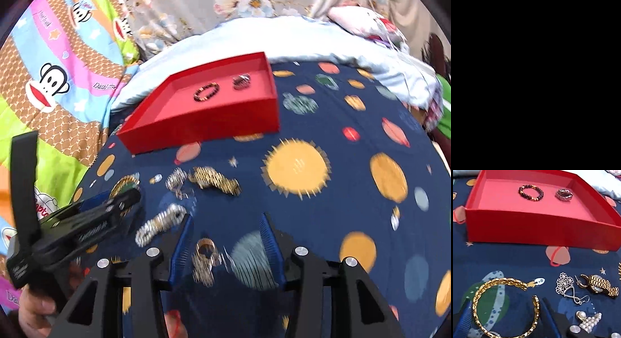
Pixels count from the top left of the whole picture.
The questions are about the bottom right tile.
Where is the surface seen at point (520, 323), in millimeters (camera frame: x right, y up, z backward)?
(-13, -64, -126)

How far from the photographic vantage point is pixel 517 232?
174mm

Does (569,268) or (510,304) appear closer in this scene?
(510,304)

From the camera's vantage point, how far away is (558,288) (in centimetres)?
16.1

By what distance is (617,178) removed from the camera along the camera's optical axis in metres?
0.798

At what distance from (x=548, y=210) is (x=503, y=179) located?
0.158 meters

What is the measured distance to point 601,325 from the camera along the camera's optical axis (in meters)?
0.143

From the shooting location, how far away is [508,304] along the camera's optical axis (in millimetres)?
135

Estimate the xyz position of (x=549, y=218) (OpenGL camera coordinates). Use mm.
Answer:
(15, 40, -163)

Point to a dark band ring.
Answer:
(564, 195)

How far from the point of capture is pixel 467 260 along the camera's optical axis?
15.6 centimetres

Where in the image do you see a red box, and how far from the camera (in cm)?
[529, 227], 17.0 cm

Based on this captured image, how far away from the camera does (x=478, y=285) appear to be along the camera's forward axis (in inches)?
5.47

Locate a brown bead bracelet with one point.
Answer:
(530, 193)

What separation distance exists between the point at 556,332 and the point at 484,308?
78mm

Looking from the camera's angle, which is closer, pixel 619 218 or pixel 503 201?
pixel 619 218

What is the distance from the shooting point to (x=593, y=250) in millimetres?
221

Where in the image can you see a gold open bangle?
(505, 310)

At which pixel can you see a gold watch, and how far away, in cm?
[599,288], 16.6 cm

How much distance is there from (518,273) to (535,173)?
28.6 centimetres

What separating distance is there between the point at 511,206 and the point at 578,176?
0.224 m

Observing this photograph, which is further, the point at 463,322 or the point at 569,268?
the point at 569,268
